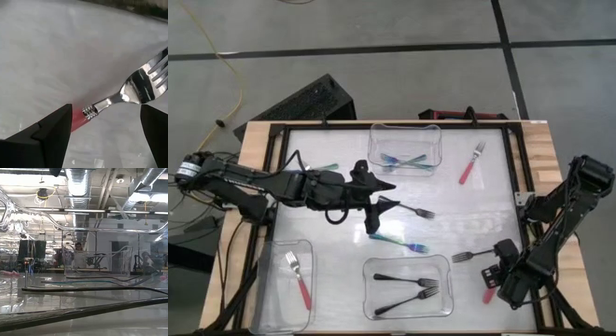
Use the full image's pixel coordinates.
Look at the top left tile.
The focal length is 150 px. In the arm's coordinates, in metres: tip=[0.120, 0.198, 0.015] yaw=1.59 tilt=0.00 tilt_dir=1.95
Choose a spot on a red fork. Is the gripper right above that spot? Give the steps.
Red fork: at (129, 94)
Spot straight below the gripper: (106, 102)
Error right in the picture ~ 0.017 m
Error up in the picture ~ 0.008 m
Picture right, in the arm's axes = (cos(yaw), sin(yaw)) = (cos(1.59), sin(1.59)) = (-0.019, 1.000)
Picture up, in the arm's axes = (-sin(yaw), cos(yaw)) = (-1.000, -0.019)
Move = error right * picture right + error up * picture up = 0.017 * (-0.019, 1.000) + 0.008 * (-1.000, -0.019) = (-0.008, 0.017) m
New position = tip + move = (0.120, 0.198) + (-0.008, 0.017) = (0.112, 0.215) m
Distance to move = sqrt((-0.008)**2 + 0.017**2) = 0.019 m
Lined up (within 0.02 m)? 0.019 < 0.02, so yes
